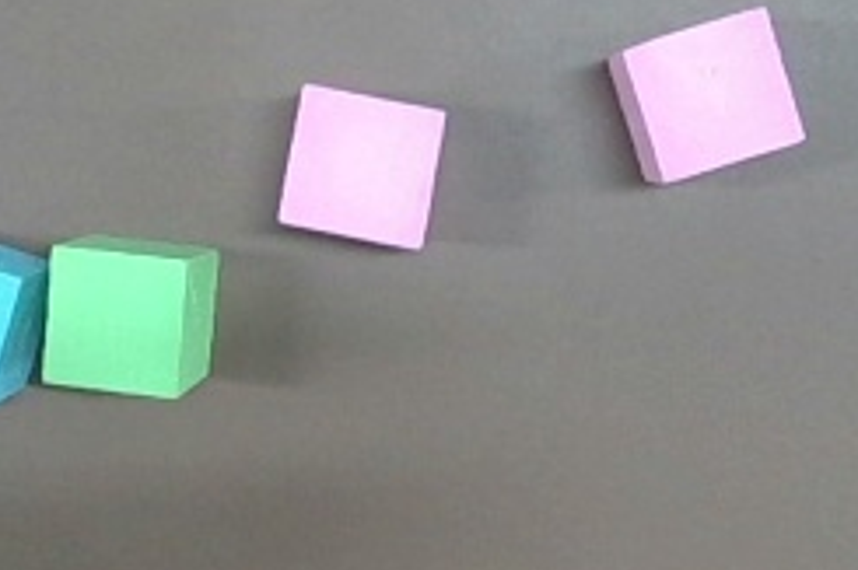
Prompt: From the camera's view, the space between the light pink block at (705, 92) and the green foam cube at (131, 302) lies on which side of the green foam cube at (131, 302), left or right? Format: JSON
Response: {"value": "right"}

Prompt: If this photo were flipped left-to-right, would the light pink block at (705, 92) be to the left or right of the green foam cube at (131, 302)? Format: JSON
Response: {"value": "left"}

